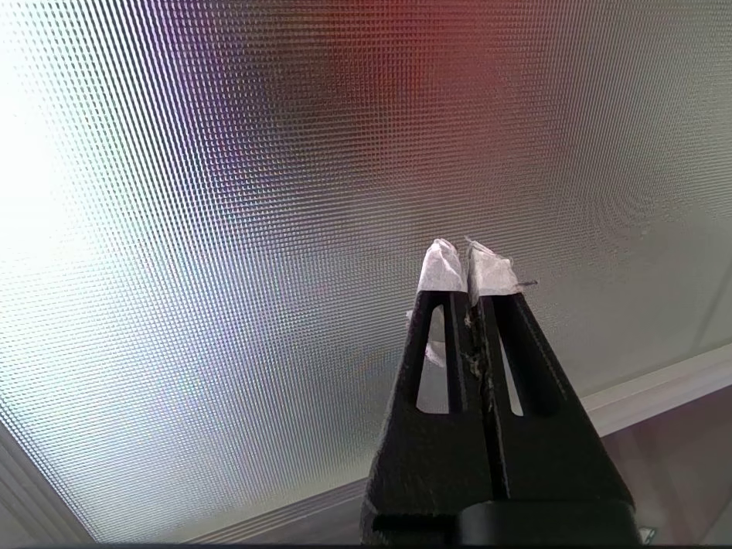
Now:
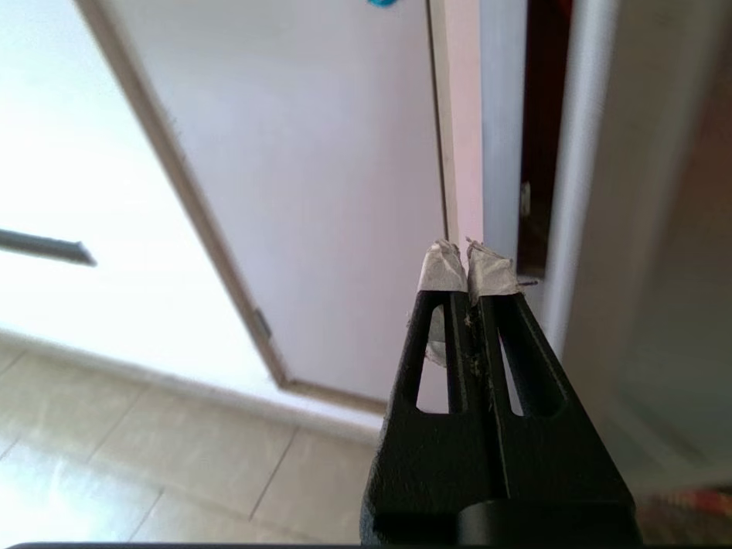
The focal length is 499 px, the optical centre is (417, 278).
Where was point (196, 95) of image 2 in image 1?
out of view
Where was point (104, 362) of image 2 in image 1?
out of view
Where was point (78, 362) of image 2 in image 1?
out of view
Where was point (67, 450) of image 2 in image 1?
out of view
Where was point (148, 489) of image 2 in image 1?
out of view
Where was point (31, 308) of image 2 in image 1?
out of view
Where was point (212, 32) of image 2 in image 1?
out of view
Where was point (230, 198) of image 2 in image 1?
out of view
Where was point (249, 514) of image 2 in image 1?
out of view
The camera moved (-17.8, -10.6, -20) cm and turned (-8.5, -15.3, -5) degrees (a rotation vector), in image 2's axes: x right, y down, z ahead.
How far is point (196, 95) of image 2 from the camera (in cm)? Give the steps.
In image 1: out of view, so can't triangulate
Depth by eye ≈ 82.2 cm
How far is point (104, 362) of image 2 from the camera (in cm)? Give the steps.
In image 1: out of view, so can't triangulate
Depth by eye ≈ 176.1 cm
